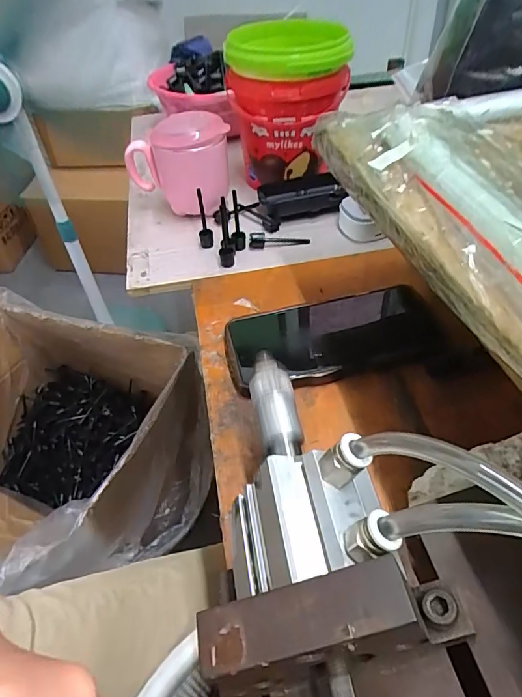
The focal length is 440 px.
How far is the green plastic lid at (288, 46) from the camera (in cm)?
46.6
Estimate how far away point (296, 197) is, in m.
0.504
